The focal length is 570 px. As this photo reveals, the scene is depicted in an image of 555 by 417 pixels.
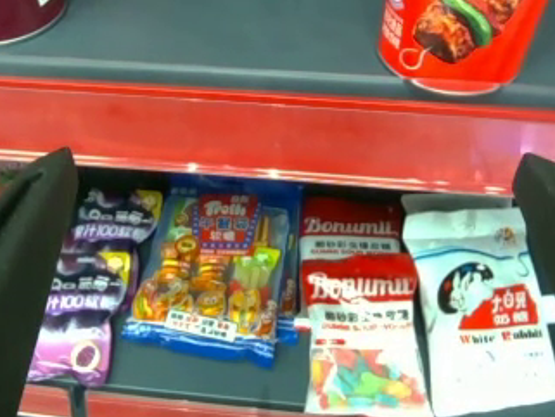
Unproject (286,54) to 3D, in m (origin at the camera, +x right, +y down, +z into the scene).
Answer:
(0.004, -0.071, 0.264)

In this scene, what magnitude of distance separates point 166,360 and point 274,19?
1.332 ft

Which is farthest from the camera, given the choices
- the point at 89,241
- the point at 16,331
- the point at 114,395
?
the point at 89,241

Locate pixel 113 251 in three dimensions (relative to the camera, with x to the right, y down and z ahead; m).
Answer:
(-0.189, 0.050, 0.651)

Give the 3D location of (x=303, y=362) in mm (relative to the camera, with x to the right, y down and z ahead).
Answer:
(26, 157, 588)

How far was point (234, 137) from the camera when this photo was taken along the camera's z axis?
255 millimetres

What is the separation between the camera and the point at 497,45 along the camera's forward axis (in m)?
0.228

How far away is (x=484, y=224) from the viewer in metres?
0.622

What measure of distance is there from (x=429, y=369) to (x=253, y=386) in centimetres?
17.9

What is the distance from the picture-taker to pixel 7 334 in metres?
0.089

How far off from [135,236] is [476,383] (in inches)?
15.63

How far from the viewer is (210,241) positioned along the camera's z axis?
0.637 metres

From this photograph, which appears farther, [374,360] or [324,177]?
[374,360]

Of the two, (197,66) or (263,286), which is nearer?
(197,66)

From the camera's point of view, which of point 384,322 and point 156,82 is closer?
point 156,82

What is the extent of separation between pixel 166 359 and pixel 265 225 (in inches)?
7.13

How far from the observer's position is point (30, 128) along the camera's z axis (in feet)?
0.865

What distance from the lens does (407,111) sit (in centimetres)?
24.4

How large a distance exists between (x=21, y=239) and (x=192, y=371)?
51.1cm

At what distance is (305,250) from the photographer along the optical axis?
25.41 inches

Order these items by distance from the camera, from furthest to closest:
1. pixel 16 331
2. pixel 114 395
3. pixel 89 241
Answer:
pixel 89 241
pixel 114 395
pixel 16 331

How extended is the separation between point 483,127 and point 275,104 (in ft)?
0.290

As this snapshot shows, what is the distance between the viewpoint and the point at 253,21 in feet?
0.928
